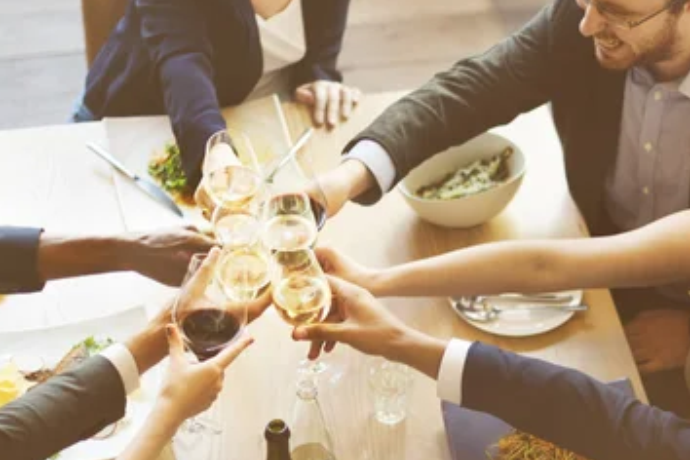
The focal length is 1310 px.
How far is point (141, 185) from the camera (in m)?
2.539
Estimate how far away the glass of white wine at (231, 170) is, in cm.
226.8
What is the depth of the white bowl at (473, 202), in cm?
241.6
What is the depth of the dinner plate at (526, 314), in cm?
224.4
